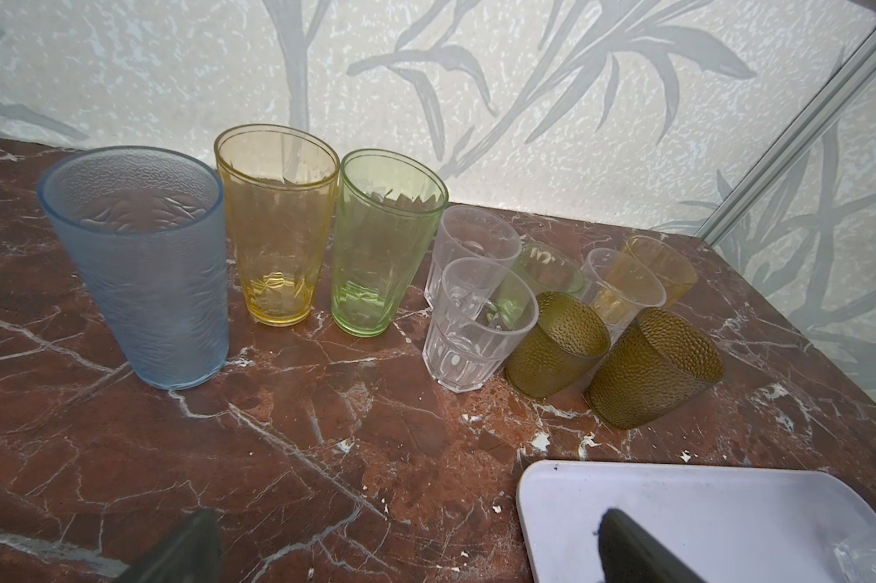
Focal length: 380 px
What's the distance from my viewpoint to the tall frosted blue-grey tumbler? about 20.3 centimeters
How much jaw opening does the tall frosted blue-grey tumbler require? about 8.3 centimeters
